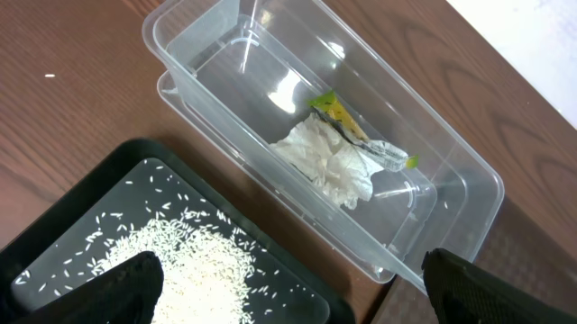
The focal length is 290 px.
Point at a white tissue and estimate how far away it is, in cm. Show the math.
Location: (329, 160)
Endpoints: (292, 129), (371, 195)
Span in pixels = sqrt((371 - 292)^2 + (195 - 129)^2) = 103 px
Physical span ≈ 10.5 cm
Depth = focal length * physical span / span in pixels = 290 * 10.5 / 103 = 29.6 cm
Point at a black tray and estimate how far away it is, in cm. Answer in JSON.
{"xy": [305, 301], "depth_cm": 30.1}
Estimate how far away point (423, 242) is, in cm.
31.7
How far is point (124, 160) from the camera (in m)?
0.271
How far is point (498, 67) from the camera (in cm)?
44.7
